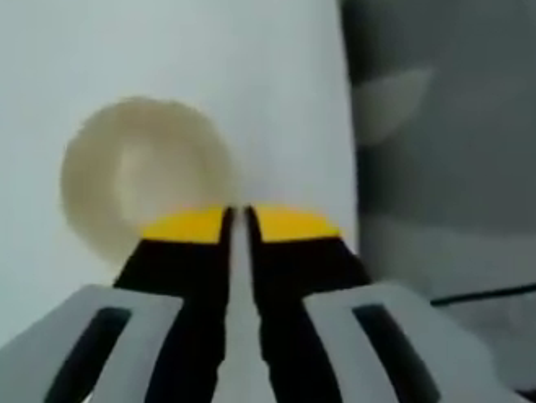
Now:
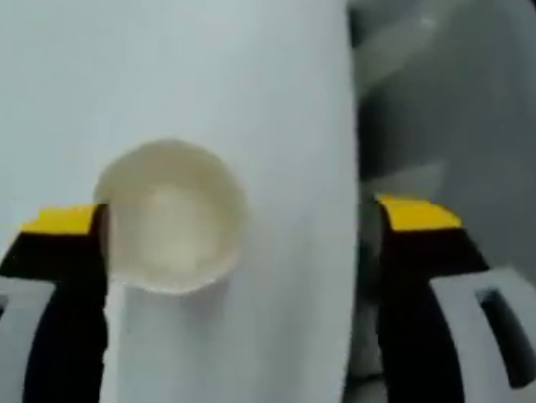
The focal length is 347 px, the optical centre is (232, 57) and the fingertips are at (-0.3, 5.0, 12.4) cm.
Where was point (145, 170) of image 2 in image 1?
[114, 135]
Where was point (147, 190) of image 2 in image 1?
[118, 161]
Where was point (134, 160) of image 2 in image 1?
[101, 126]
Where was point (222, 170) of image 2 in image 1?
[201, 123]
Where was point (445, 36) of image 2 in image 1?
out of view
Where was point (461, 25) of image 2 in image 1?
out of view
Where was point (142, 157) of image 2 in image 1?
[110, 122]
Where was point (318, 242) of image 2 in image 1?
[312, 171]
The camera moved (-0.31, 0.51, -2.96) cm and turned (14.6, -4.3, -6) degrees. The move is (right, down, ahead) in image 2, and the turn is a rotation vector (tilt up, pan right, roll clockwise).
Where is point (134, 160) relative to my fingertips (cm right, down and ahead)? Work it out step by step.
Match in image 1: (101, 126)
Lens distortion: too large to triangulate
Depth by eye ≈ 15.7 cm
Right of the camera ≈ -4.7 cm
Down from the camera ≈ 5.0 cm
Offset = (right, down, depth) − fingertips = (-4.7, 5.0, 15.7) − (-0.3, 5.0, 12.4) = (-4.4, 0.0, 3.3) cm
Between the fingers? no
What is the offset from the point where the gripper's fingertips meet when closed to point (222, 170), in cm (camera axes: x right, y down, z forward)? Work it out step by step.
Match in image 1: (201, 123)
Lens distortion: too large to triangulate
Depth by eye ≈ 16.3 cm
Right of the camera ≈ -0.5 cm
Down from the camera ≈ 5.5 cm
Offset = (right, down, depth) − fingertips = (-0.5, 5.5, 16.3) − (-0.3, 5.0, 12.4) = (-0.2, 0.5, 3.9) cm
Between the fingers? no
